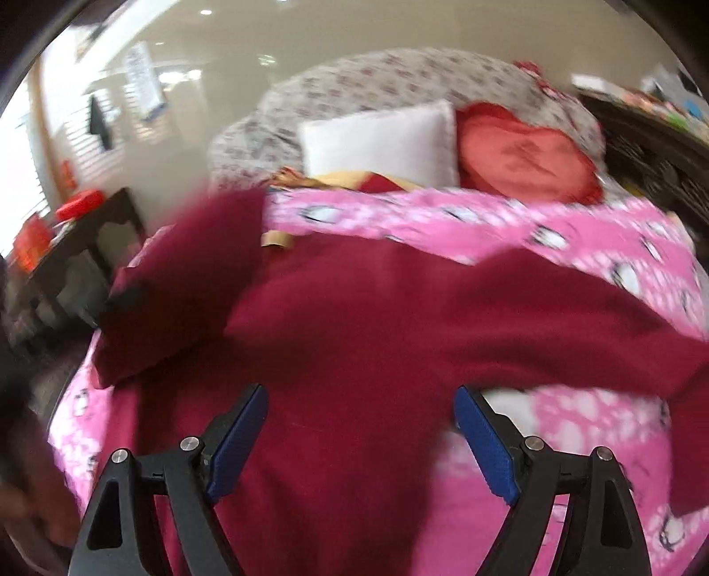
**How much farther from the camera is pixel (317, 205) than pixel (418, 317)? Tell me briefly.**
7.1 in farther.

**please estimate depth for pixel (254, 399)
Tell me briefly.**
3.8 in.

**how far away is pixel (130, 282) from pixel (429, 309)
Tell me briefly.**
approx 7.9 in

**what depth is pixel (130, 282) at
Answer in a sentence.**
That's 4.6 in.

